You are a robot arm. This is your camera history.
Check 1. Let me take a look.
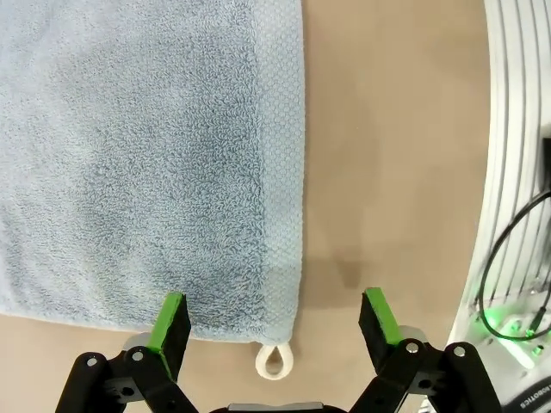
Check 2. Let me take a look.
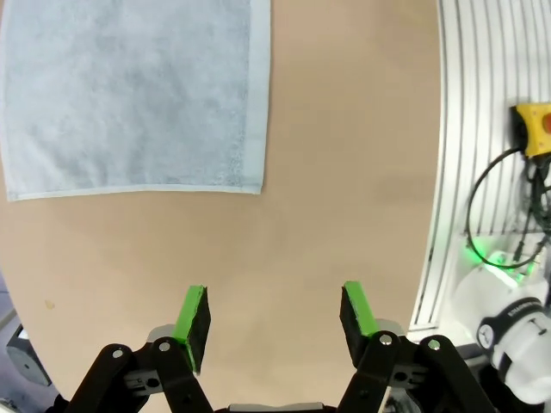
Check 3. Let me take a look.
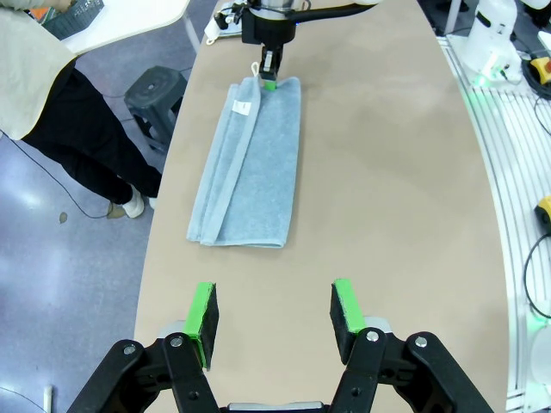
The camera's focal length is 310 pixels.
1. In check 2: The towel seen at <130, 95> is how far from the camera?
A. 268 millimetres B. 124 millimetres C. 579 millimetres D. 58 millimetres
A
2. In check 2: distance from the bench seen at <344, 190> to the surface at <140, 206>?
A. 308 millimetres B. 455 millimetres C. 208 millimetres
C
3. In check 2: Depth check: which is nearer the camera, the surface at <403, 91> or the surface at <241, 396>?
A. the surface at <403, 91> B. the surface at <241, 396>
A
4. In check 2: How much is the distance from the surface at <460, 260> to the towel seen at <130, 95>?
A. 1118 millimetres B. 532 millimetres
B
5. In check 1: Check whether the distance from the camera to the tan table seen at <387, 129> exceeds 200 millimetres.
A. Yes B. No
B
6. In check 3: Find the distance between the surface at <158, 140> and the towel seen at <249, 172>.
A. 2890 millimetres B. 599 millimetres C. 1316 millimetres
C
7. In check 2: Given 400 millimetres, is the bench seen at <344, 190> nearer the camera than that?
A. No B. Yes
B
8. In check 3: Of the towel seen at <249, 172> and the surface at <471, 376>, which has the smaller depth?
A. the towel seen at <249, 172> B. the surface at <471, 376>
B
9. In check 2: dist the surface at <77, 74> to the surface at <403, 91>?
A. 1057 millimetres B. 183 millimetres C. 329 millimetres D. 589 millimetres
C
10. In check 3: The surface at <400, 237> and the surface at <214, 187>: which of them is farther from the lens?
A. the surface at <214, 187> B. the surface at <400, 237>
A
